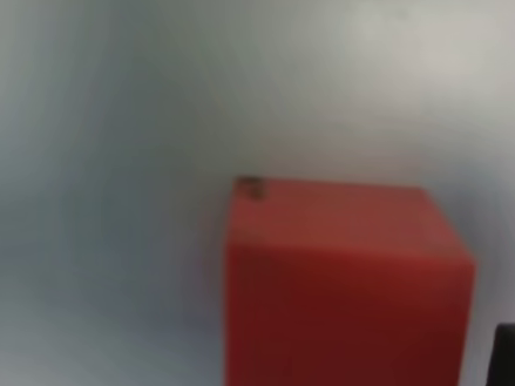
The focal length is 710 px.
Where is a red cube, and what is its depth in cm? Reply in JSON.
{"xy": [341, 318], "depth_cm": 11.7}
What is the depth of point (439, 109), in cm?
13.9
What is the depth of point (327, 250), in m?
0.115
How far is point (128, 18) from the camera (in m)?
0.143
